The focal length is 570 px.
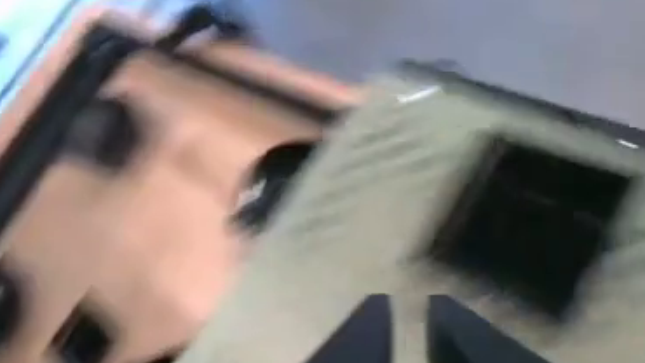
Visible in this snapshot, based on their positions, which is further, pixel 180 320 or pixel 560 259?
pixel 180 320

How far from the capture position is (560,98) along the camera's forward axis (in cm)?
135.3

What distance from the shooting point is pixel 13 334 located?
0.58 meters

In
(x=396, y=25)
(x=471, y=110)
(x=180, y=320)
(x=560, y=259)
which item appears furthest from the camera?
(x=396, y=25)

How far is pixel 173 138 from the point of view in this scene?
58.9 centimetres

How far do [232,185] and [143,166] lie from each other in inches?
5.06

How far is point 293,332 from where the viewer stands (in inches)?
9.18

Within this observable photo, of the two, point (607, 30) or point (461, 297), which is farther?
point (607, 30)

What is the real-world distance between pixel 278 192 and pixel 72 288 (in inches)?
9.90

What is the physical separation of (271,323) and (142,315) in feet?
0.97

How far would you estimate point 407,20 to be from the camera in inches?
68.45

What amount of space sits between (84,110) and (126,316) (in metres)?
0.26

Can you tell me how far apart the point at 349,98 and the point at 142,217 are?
0.783 feet

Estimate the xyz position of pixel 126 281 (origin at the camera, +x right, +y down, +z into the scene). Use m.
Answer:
(-0.179, 0.093, 0.528)

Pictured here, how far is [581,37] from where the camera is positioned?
1.40 m

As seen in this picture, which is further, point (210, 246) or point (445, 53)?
point (445, 53)

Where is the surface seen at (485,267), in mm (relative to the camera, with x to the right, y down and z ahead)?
(58, 31, 197)

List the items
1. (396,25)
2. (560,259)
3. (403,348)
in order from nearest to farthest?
1. (560,259)
2. (403,348)
3. (396,25)

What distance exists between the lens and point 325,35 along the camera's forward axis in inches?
74.53

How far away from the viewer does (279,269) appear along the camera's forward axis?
0.25m

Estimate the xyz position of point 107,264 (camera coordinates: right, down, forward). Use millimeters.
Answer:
(-206, 80, 553)

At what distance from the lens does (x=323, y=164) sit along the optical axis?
0.874 feet

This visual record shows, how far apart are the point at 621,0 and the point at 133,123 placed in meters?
1.30
